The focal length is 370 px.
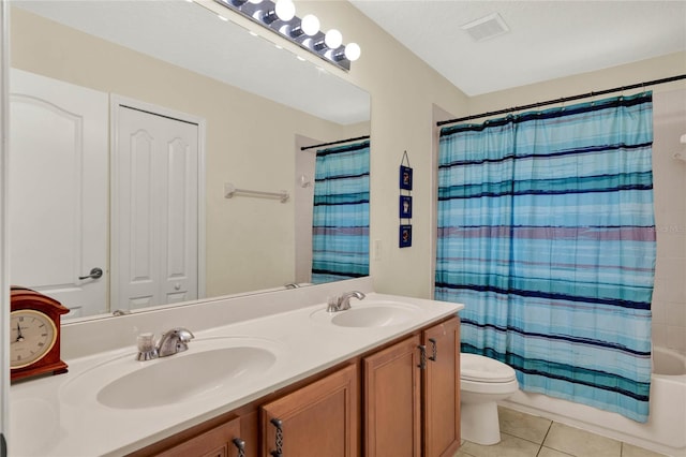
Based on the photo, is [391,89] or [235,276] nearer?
[235,276]

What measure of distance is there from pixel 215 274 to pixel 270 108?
29.4 inches

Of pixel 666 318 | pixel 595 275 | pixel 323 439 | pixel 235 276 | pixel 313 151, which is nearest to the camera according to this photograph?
pixel 323 439

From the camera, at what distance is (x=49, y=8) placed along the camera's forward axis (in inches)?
40.9

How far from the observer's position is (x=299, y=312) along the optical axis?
1683 mm

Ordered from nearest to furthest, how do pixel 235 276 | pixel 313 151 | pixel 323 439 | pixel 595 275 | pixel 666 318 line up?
pixel 323 439, pixel 235 276, pixel 313 151, pixel 595 275, pixel 666 318

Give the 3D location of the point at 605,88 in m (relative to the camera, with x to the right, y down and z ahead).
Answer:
(1.91, -1.02, 2.73)

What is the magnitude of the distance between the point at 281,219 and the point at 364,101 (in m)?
0.90

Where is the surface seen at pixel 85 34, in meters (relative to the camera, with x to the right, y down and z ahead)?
(-0.76, -0.57, 1.10)

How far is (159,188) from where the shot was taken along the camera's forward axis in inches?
49.3

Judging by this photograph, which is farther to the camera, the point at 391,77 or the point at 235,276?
the point at 391,77

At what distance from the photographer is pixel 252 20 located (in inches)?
61.0

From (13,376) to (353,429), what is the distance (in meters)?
0.91

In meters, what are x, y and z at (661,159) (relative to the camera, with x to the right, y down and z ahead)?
(2.24, -0.49, 2.63)

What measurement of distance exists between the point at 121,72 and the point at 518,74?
2703 millimetres

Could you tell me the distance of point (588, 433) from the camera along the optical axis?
88.5 inches

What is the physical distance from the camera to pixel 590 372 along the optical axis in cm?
224

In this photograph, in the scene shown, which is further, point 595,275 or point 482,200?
point 482,200

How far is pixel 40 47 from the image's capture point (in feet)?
3.34

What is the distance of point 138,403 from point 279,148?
1.10 meters

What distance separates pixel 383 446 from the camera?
134cm

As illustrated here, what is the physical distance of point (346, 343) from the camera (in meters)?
1.24

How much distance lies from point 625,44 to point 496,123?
2.97 ft
